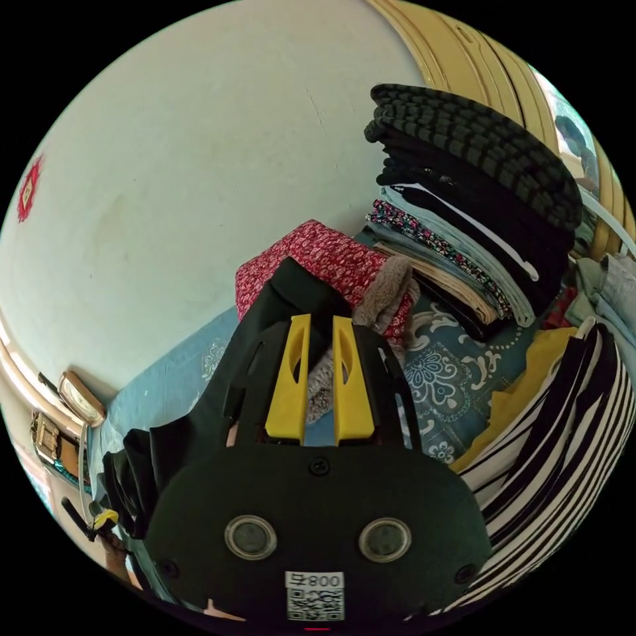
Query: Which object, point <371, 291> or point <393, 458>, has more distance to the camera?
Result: point <371, 291>
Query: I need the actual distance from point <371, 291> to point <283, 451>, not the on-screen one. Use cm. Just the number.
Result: 24.3
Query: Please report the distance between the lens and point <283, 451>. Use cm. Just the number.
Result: 4.8
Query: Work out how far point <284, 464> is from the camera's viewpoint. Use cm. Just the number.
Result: 4.4
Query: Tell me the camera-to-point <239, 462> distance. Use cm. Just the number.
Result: 4.3
